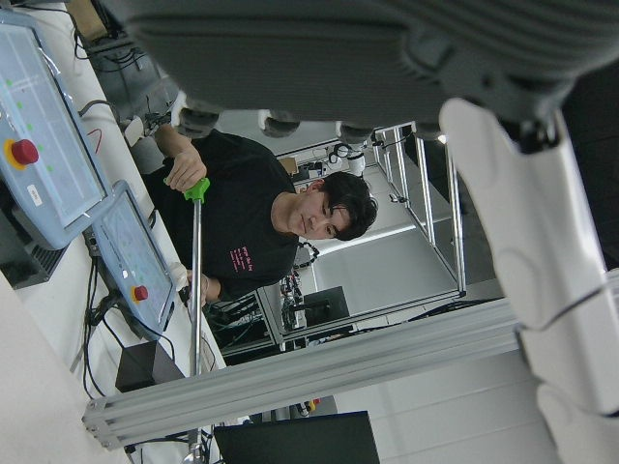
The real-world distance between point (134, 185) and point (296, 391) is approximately 826 mm.
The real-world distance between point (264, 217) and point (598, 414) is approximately 1392 mm.
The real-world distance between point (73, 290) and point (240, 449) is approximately 518 mm.
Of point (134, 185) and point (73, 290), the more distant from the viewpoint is point (134, 185).
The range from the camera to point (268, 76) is 85 mm.
